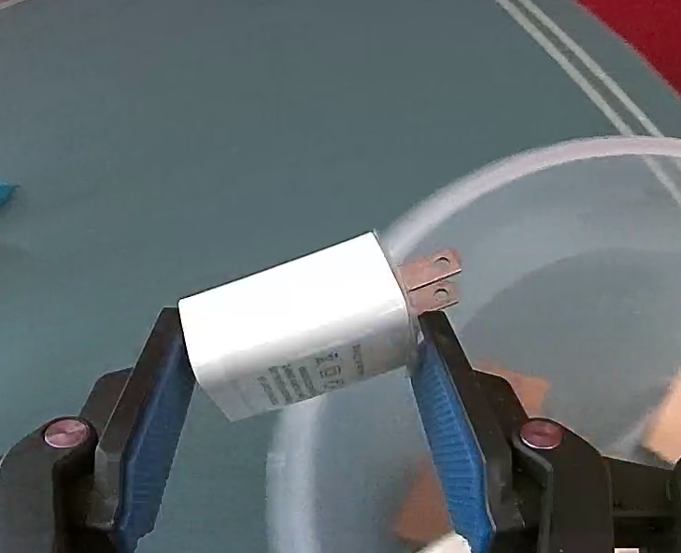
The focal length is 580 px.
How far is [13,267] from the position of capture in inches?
10.02

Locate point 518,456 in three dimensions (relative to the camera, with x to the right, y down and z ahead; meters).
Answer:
(0.027, 0.028, 0.082)

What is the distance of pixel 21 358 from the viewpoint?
220 mm

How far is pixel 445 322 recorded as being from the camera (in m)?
0.12

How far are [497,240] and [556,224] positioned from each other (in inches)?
1.03

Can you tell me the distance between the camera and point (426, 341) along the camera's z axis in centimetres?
11.2

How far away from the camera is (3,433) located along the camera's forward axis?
0.20 m

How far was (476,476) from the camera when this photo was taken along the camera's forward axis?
7.8 centimetres

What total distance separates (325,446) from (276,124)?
0.627 ft

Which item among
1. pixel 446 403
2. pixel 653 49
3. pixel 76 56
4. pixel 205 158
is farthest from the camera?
pixel 653 49

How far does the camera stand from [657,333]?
7.40 inches

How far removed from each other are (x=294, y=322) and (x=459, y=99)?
21.3 cm

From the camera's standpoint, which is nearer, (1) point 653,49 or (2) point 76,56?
(2) point 76,56

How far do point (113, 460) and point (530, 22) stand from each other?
0.34 metres

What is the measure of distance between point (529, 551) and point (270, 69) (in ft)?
1.02

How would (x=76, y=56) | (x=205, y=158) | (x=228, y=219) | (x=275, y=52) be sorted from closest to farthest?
(x=228, y=219) < (x=205, y=158) < (x=275, y=52) < (x=76, y=56)

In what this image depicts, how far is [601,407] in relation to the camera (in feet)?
0.58

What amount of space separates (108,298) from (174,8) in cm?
28.0

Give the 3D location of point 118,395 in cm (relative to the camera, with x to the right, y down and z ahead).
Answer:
(-3.7, 2.1, 9.2)

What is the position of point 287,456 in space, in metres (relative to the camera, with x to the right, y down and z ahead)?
(-0.014, 0.049, 0.151)

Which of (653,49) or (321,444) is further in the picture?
(653,49)

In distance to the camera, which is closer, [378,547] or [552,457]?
[552,457]

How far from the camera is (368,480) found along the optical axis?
0.528 feet
